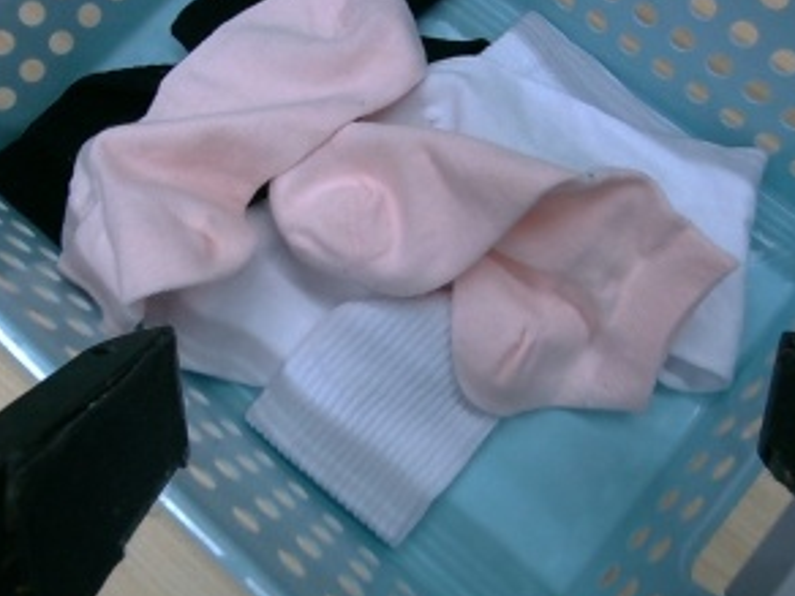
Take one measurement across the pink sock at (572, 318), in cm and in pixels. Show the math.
Real size ≈ 8.4 cm
Opposite edges: (486, 410), (670, 214)
Size in pixels = √((670 − 486)² + (410 − 214)²) = 269 px
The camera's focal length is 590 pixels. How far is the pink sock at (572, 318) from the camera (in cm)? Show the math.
Distance from the camera = focal length × real size / size in pixels = 590 × 8.4 / 269 = 18.4 cm
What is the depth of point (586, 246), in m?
0.181
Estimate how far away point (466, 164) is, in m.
0.173
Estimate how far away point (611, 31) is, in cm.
21.3
